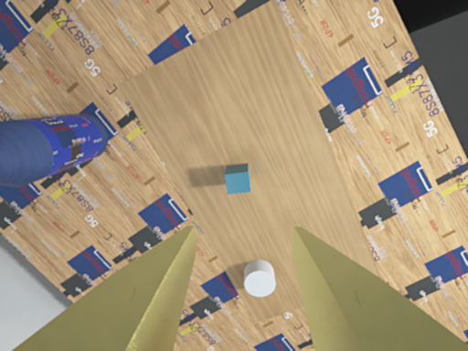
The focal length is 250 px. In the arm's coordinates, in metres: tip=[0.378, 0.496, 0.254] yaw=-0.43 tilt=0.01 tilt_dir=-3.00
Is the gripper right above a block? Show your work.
Block: at (238, 178)
Spot straight below the gripper: (244, 150)
Error right in the image ≈ -0.009 m
Error up in the image ≈ -0.029 m
Image right, in the arm's axes = (cos(yaw), sin(yaw)) = (cos(-0.43), sin(-0.43)) = (0.909, -0.417)
Image up, in the arm's axes = (-sin(yaw), cos(yaw)) = (0.417, 0.909)
Move = error right * image right + error up * image up = -0.009 * (0.909, -0.417) + (-0.029) * (0.417, 0.909) = (-0.020, -0.023) m
Target = tip + move = (0.378, 0.496) + (-0.020, -0.023) = (0.358, 0.473) m
Length of the move = sqrt((-0.020)^2 + (-0.023)^2) = 0.030 m
Lined up (within 0.02 m)? 0.030 >= 0.02, so no
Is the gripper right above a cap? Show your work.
Cap: at (260, 278)
Spot straight below the gripper: (244, 150)
Error right in the image ≈ 0.024 m
Error up in the image ≈ -0.199 m
Image right, in the arm's axes = (cos(yaw), sin(yaw)) = (cos(-0.43), sin(-0.43)) = (0.909, -0.417)
Image up, in the arm's axes = (-sin(yaw), cos(yaw)) = (0.417, 0.909)
Move = error right * image right + error up * image up = 0.024 * (0.909, -0.417) + (-0.199) * (0.417, 0.909) = (-0.061, -0.191) m
Target = tip + move = (0.378, 0.496) + (-0.061, -0.191) = (0.317, 0.305) m
Length of the move = sqrt((-0.061)^2 + (-0.191)^2) = 0.201 m
Lined up (within 0.02 m)? 0.201 >= 0.02, so no
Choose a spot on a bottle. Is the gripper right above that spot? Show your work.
Bottle: at (47, 146)
Spot straight below the gripper: (244, 150)
Error right in the image ≈ -0.204 m
Error up in the image ≈ 0.027 m
Image right, in the arm's axes = (cos(yaw), sin(yaw)) = (cos(-0.43), sin(-0.43)) = (0.909, -0.417)
Image up, in the arm's axes = (-sin(yaw), cos(yaw)) = (0.417, 0.909)
Move = error right * image right + error up * image up = -0.204 * (0.909, -0.417) + 0.027 * (0.417, 0.909) = (-0.174, 0.110) m
Target = tip + move = (0.378, 0.496) + (-0.174, 0.110) = (0.204, 0.606) m
Length of the move = sqrt((-0.174)^2 + 0.110^2) = 0.206 m
Lined up (within 0.02 m)? 0.206 >= 0.02, so no
